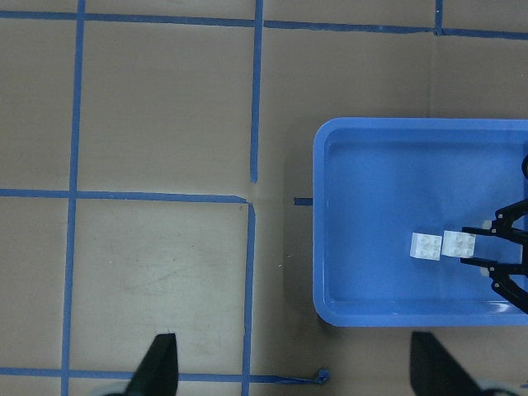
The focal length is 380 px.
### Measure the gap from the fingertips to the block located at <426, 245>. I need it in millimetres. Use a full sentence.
The gap between the jaw tips and the block located at <426, 245> is about 388 millimeters.

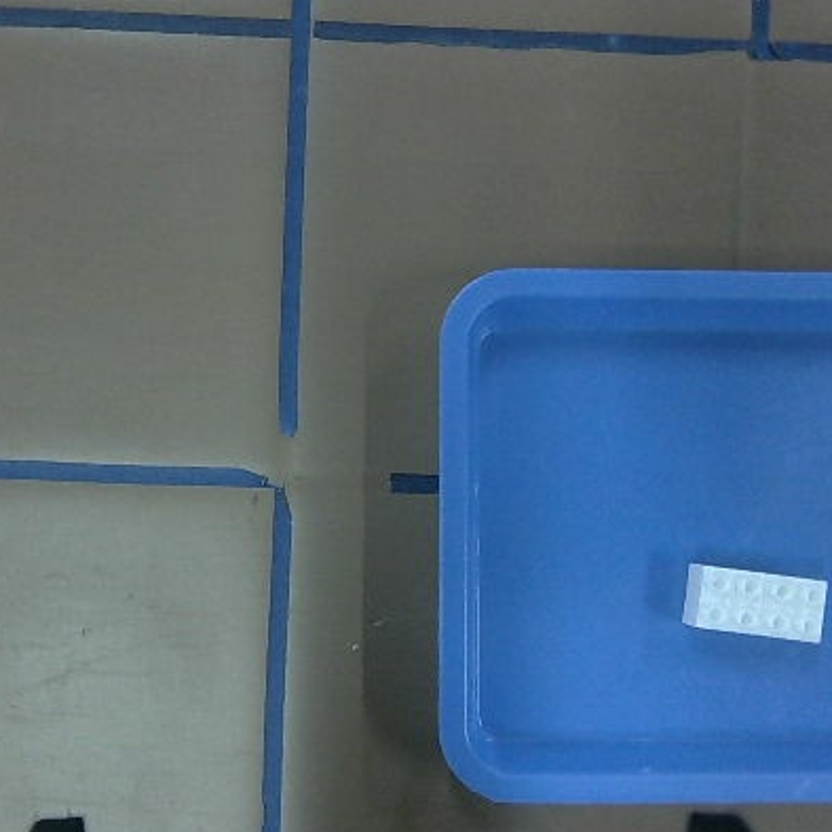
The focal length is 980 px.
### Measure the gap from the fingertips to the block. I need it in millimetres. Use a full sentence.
The gap between the jaw tips and the block is about 403 millimeters.

